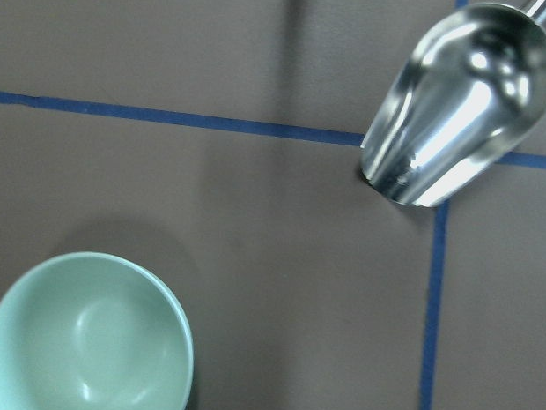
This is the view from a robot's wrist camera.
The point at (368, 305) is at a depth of 31.0 centimeters.
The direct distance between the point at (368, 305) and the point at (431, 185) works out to 10.1 centimeters.
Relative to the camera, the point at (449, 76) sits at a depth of 28.8 centimeters.
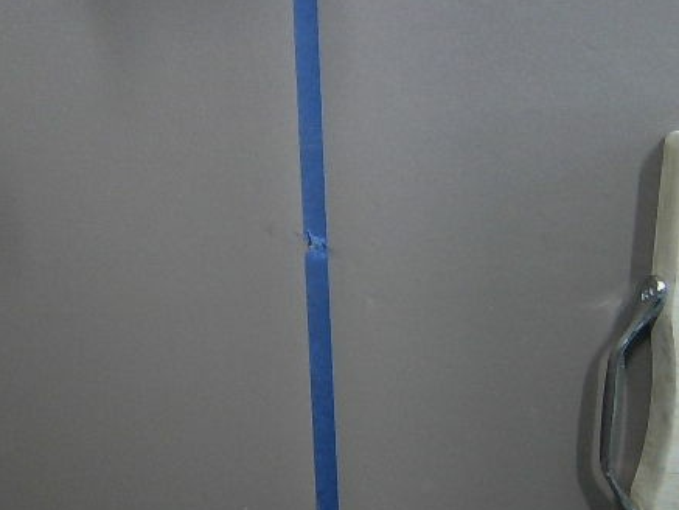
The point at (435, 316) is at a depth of 31.9 centimeters.
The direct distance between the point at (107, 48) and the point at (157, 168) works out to 5.2 centimeters.
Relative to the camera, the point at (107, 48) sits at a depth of 28.9 centimeters.
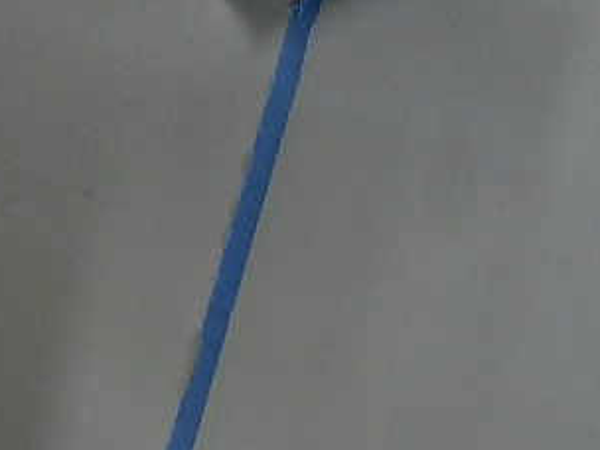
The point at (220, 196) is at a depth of 36.1 centimeters.
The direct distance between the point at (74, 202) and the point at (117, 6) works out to 7.8 centimeters.
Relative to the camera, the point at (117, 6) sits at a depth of 35.4 centimeters.
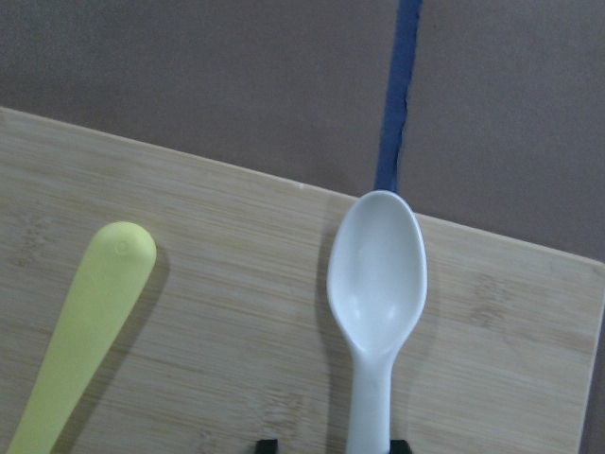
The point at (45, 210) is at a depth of 16.8 centimeters.
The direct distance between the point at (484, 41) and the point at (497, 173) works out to 5.8 centimeters.
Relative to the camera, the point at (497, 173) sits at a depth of 18.2 centimeters.
